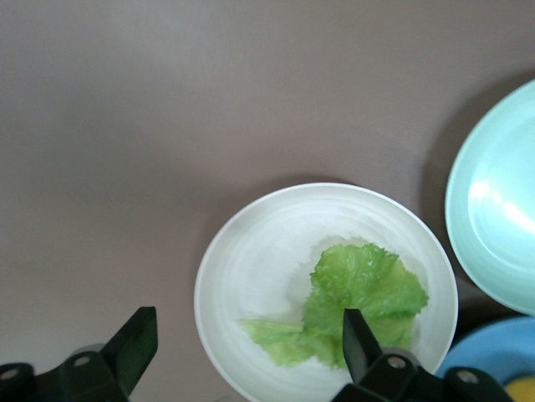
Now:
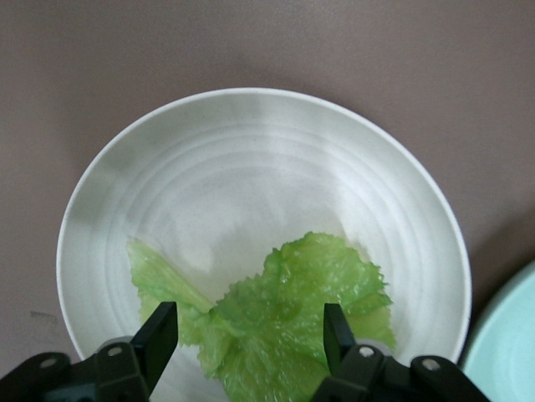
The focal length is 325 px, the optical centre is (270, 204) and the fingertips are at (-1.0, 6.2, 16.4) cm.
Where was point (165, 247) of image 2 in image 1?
[258, 312]
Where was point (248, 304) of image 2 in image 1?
[318, 311]
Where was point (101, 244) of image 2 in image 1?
[225, 334]
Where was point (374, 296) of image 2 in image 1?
[385, 259]
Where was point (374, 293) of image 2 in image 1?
[383, 257]
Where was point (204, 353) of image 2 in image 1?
[321, 356]
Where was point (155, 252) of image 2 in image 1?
[255, 319]
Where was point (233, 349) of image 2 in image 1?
[336, 343]
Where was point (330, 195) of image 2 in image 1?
[320, 224]
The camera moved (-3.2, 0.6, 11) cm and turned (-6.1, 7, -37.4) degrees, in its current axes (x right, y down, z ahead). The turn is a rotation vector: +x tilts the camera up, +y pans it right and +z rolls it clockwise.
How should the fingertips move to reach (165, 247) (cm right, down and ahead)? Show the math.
Match in image 1: (258, 312)
Lens distortion: small, but there's too little parallax to triangulate reliably
Depth ~ 19.7 cm
Right of the camera = (x - centre x) * depth / focal length = (165 - 270) * 19.7 / 325 = -6.4 cm
Down from the camera = (y - centre y) * depth / focal length = (247 - 204) * 19.7 / 325 = 2.6 cm
From the fingertips = (right, down, depth) - fingertips = (-6.4, 2.6, 19.7) - (-1.0, 6.2, 16.4) = (-5.4, -3.6, 3.3) cm
Between the fingers? no
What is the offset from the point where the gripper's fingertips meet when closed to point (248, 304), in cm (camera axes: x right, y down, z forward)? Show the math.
Match in image 1: (318, 311)
Lens distortion: small
Without the rotation = (318, 311) rotated by (6.1, -7, 37.4) degrees = (218, 271)
Disparity in y = 271 - 304 = -33 px
Pixels from centre = 271 - 204 = 67 px
Depth = (focal length * move down - pixels from centre * move ahead) / disparity = (325 * 0.6 - 67 * 11) / (-33) = (195 - 737) / (-33) = -542 / (-33) = 16.4 cm
Right of the camera = (x - centre x) * depth / focal length = (248 - 270) * 16.4 / 325 = -1.1 cm
Down from the camera = (y - centre y) * depth / focal length = (304 - 204) * 16.4 / 325 = 5.0 cm
From the fingertips = (right, down, depth) - fingertips = (-1.1, 5.0, 16.4) - (-1.0, 6.2, 16.4) = (-0.1, -1.2, 0.0) cm
Between the fingers? maybe
